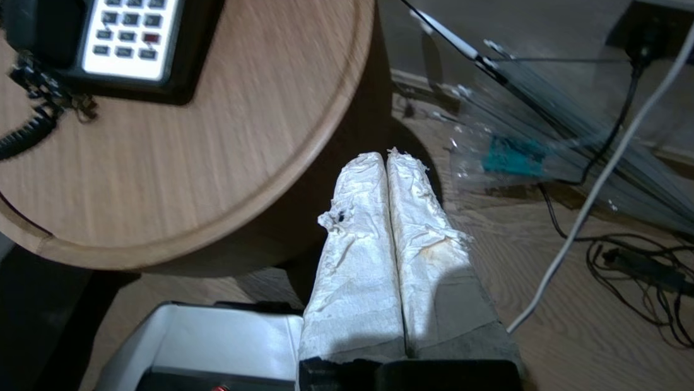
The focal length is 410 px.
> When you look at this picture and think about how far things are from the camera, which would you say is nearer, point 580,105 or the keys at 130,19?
the keys at 130,19
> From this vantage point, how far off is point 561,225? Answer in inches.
about 31.8in
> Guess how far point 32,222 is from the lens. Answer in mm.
about 341mm
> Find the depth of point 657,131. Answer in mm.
about 702mm
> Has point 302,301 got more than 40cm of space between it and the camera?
yes
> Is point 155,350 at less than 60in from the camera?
yes
